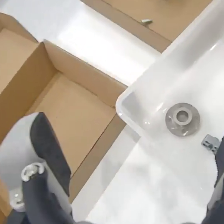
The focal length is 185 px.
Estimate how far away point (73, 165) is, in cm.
32.6
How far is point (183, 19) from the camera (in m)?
0.36
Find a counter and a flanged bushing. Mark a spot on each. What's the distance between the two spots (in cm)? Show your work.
Counter: at (100, 49), depth ≈ 37.7 cm
Flanged bushing: at (183, 118), depth ≈ 30.0 cm
Difference in the image plane ≈ 20.4 cm
Depth difference = 37.7 - 30.0 = 7.7 cm
Total distance = √(difference in the image plane² + depth difference²) = √(20.4² + 7.7²) = 21.8 cm
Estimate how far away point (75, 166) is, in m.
0.32
